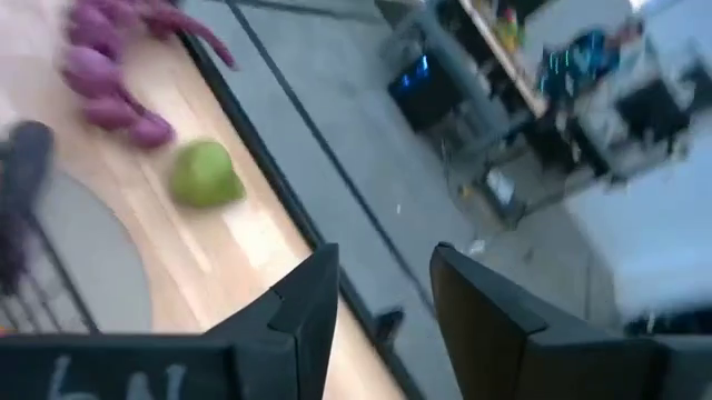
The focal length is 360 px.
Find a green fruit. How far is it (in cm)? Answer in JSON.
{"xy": [206, 185], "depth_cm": 41.4}
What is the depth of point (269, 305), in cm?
6.6
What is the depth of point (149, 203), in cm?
40.8
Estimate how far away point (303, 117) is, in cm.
209.7
